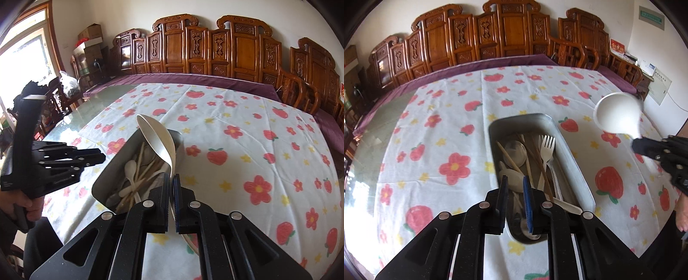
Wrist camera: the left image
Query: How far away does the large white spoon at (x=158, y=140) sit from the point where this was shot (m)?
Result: 0.135 m
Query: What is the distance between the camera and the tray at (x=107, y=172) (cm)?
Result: 24.8 cm
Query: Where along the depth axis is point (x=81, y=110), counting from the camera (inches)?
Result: 25.6 in
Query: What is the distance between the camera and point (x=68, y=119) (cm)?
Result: 61.3 cm
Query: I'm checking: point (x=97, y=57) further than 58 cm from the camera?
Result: yes
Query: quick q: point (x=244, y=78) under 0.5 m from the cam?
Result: no
